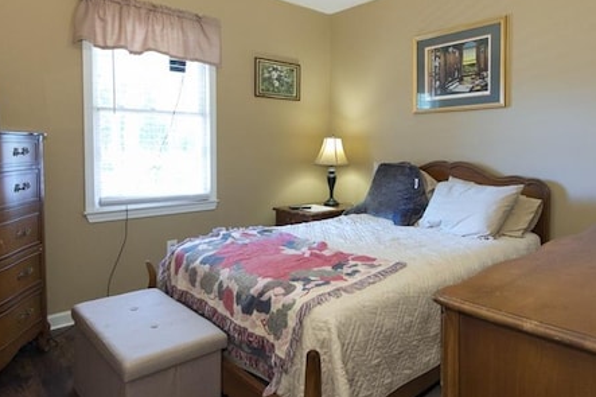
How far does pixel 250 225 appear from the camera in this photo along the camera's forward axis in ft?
13.2

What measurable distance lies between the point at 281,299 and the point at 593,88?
8.01 feet

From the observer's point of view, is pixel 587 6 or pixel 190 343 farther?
pixel 587 6

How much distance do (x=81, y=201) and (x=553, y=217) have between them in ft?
10.9

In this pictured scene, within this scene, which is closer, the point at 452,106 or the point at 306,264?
the point at 306,264

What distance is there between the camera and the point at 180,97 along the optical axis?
355cm

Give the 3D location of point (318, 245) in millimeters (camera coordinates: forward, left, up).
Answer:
(2407, -117, -257)

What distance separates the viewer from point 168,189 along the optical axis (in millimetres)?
3569

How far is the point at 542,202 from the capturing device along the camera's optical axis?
2857 millimetres

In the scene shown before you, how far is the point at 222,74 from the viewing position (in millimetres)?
3715

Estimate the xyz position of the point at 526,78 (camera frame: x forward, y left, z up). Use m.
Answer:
(2.96, -1.65, 0.86)

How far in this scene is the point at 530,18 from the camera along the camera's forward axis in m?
2.88

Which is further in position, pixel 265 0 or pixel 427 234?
pixel 265 0

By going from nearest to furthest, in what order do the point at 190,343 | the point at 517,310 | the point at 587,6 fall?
the point at 517,310
the point at 190,343
the point at 587,6

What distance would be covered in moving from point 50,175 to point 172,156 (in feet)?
2.79

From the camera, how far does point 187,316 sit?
2060mm

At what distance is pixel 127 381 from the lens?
170 cm

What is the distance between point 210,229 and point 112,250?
30.9 inches

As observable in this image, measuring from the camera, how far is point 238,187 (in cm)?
393

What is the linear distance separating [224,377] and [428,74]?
110 inches

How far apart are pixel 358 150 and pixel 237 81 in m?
1.33

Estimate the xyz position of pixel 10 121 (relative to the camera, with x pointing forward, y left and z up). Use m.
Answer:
(2.87, 1.81, 0.49)

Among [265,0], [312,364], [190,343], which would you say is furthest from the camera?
[265,0]
